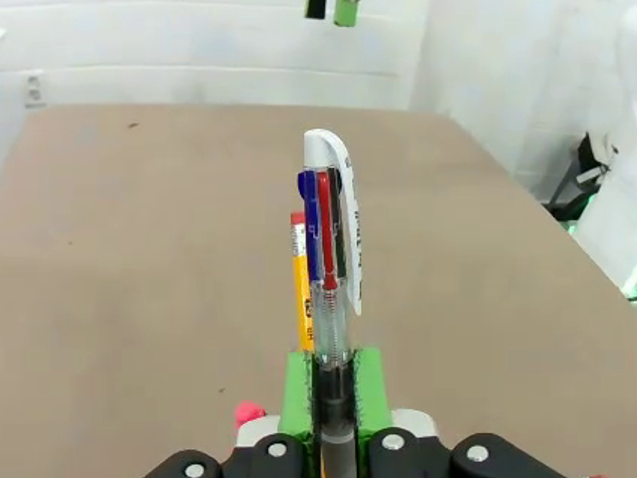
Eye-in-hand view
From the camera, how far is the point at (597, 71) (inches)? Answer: 74.7 in.
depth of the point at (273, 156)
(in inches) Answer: 23.2 in.
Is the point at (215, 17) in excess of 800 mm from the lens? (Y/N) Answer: Y.
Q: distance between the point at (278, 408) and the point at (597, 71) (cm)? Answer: 208.8 cm.
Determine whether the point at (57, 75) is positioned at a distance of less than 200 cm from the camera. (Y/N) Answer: Y.
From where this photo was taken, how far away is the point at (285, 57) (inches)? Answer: 64.1 in.
